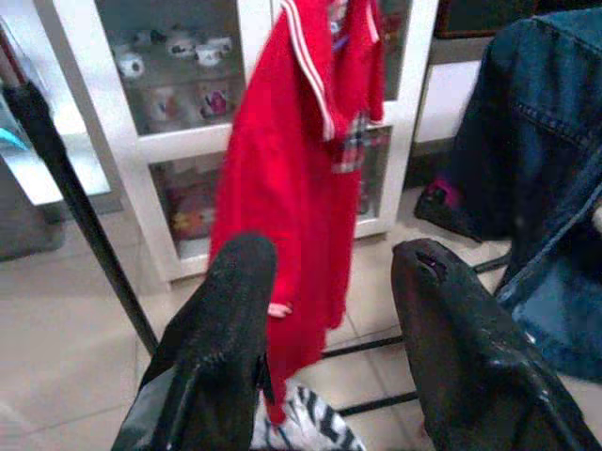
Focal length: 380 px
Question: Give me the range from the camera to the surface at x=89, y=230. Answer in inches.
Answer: 17.7 in

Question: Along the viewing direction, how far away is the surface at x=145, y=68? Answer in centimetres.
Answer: 74.7 cm

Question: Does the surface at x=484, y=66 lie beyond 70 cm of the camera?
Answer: no

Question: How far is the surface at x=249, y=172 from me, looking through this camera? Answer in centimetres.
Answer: 30.0 cm

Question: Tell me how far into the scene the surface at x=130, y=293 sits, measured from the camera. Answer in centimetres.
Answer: 53.8 cm

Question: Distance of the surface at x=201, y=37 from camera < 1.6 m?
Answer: yes

